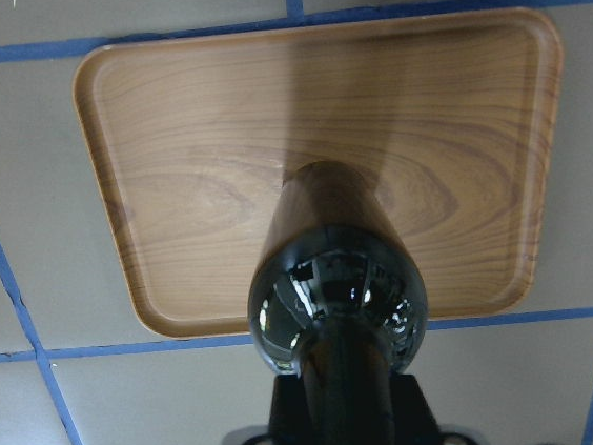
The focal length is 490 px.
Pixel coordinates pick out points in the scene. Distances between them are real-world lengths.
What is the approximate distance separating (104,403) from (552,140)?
0.428 metres

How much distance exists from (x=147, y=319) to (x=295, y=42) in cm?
24.2

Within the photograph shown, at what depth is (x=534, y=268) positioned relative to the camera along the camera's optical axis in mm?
366

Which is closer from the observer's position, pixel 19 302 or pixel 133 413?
pixel 19 302

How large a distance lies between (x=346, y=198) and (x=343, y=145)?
0.101 meters

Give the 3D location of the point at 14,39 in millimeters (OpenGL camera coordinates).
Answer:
(-178, 115, -312)

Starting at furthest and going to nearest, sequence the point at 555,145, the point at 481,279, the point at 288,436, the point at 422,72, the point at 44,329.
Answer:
the point at 44,329 → the point at 481,279 → the point at 555,145 → the point at 422,72 → the point at 288,436

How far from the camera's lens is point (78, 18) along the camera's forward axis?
30.7 centimetres

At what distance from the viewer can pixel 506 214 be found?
358 mm

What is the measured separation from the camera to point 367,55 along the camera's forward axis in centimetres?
31.3

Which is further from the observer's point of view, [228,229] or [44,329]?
[44,329]

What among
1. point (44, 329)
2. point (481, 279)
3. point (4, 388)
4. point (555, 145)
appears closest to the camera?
point (555, 145)

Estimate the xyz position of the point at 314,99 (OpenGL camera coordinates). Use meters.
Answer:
(0.012, 0.082, -0.325)

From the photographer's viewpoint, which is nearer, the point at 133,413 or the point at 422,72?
the point at 422,72

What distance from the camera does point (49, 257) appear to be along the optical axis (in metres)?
0.378

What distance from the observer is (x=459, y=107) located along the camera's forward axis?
12.85 inches

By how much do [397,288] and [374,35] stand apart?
0.189 m

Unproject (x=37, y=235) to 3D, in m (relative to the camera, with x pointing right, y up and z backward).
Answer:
(-0.194, -0.010, -0.370)

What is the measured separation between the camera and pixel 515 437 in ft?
1.505

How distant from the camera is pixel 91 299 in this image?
15.51 inches

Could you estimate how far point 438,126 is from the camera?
1.088ft

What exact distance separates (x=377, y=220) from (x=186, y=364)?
0.886 feet

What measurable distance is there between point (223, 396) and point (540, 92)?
0.353 m
